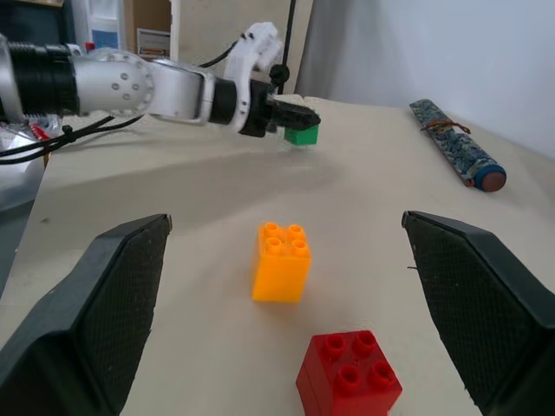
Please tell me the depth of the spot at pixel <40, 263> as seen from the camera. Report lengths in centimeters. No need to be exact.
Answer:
23 cm, roughly.
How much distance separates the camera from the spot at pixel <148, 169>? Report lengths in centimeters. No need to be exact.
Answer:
Somewhere near 35 cm.
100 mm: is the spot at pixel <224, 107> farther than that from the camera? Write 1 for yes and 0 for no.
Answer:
1
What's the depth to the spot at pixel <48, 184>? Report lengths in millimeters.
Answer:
Somewhere near 299 mm.
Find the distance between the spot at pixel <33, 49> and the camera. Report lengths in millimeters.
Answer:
Roughly 257 mm from the viewpoint.
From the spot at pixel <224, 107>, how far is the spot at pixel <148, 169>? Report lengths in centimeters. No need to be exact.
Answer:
Somewhere around 10 cm.
